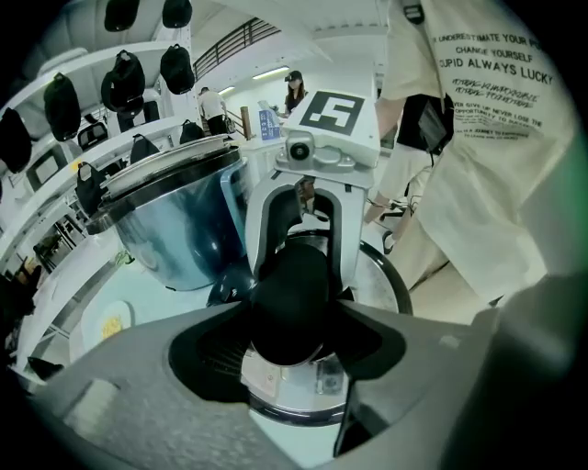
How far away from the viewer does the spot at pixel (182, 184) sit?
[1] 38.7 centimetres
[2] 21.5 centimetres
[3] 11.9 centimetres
3
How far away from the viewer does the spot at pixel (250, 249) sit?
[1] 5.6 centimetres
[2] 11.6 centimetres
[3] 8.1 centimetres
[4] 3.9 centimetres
2
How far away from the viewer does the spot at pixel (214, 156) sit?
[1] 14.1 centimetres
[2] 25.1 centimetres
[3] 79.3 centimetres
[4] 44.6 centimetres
1
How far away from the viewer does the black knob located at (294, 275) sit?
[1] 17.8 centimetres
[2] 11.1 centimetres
2
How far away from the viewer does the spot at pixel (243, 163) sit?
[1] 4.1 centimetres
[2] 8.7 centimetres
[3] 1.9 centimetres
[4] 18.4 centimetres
4
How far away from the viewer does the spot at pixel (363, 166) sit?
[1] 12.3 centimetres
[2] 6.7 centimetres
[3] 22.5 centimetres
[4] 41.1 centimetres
1
